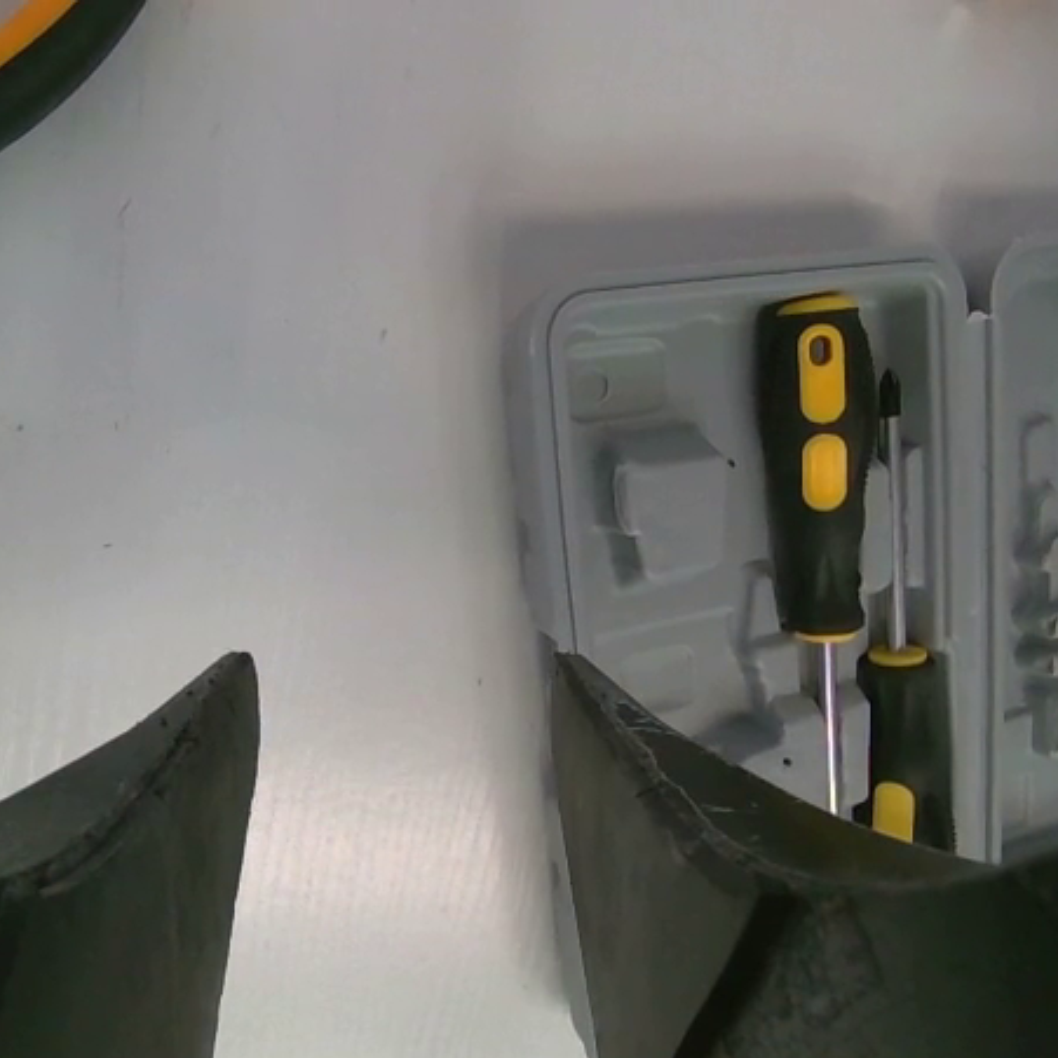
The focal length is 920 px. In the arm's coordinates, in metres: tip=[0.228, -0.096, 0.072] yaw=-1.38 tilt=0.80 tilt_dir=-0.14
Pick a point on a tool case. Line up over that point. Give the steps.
Tool case: pixel (1031, 392)
Going straight down, the gripper lands at: (317, 610)
Offset right in the image ≈ 0.208 m
Offset up in the image ≈ 0.050 m
Image right, in the arm's axes = (cos(yaw), sin(yaw)) = (cos(-1.38), sin(-1.38)) = (0.190, -0.982)
Image up, in the arm's axes = (-sin(yaw), cos(yaw)) = (0.982, 0.190)
Move = offset right × image right + offset up × image up = 0.208 × (0.190, -0.982) + 0.050 × (0.982, 0.190) = (0.089, -0.195) m
New position = tip + move = (0.228, -0.096) + (0.089, -0.195) = (0.317, -0.291) m
Distance to move = √(0.089² + (-0.195)²) = 0.214 m
Already lined up (within 0.02 m)? 0.214 ≥ 0.02, so no
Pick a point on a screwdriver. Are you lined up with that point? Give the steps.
Screwdriver: pixel (817, 388)
Going straight down, the gripper lands at: (317, 610)
Offset right in the image ≈ 0.115 m
Offset up in the image ≈ 0.049 m
Image right, in the arm's axes = (cos(yaw), sin(yaw)) = (cos(-1.38), sin(-1.38)) = (0.190, -0.982)
Image up, in the arm's axes = (-sin(yaw), cos(yaw)) = (0.982, 0.190)
Move = offset right × image right + offset up × image up = 0.115 × (0.190, -0.982) + 0.049 × (0.982, 0.190) = (0.070, -0.104) m
New position = tip + move = (0.228, -0.096) + (0.070, -0.104) = (0.298, -0.200) m
Distance to move = √(0.070² + (-0.104)²) = 0.125 m
Lined up (within 0.02 m)? 0.125 ≥ 0.02, so no
